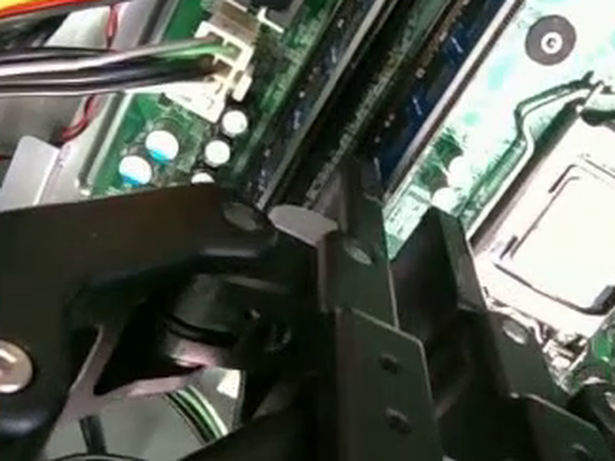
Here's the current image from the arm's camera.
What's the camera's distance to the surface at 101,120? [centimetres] Depth: 19.7 cm.
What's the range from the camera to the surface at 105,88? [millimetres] 138 mm or so.
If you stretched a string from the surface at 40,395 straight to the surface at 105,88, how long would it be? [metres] I'd say 0.081 m.
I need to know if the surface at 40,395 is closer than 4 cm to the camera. nope
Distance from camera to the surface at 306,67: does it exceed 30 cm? nope
